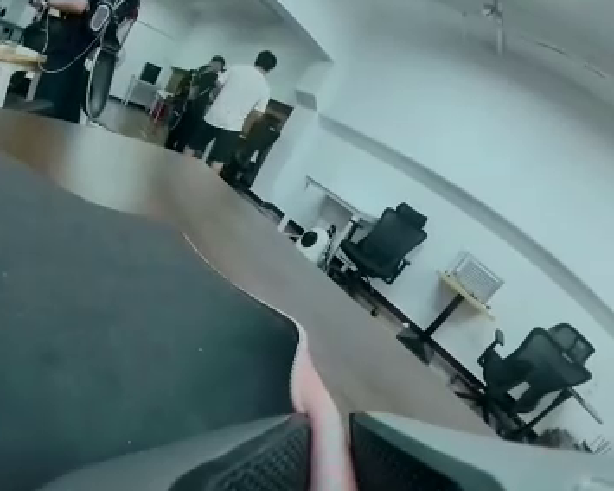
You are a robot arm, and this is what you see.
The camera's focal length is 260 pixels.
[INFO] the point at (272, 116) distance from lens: 10.4 feet
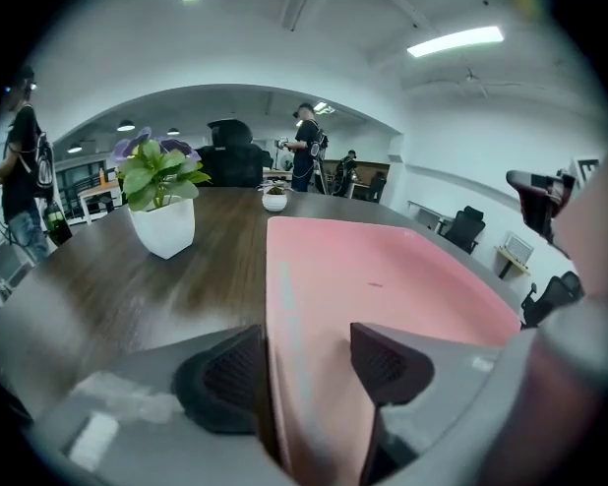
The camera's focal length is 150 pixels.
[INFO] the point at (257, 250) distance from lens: 0.7 feet
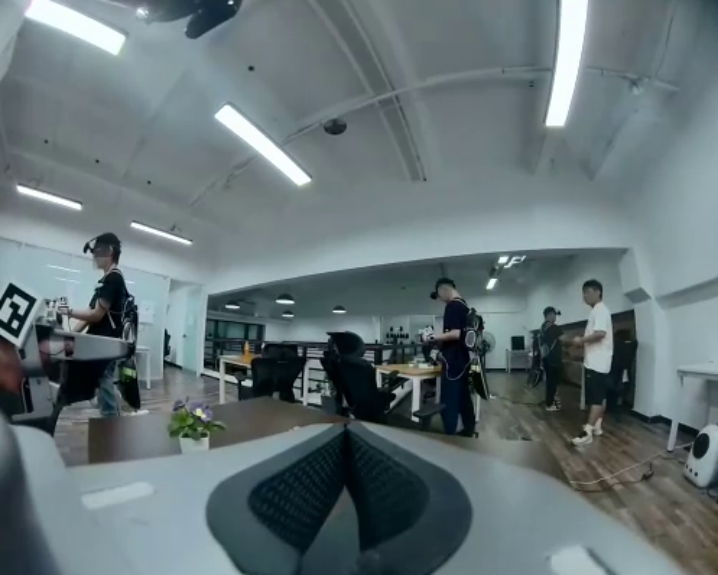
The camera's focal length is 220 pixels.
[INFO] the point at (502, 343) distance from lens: 14.8 feet
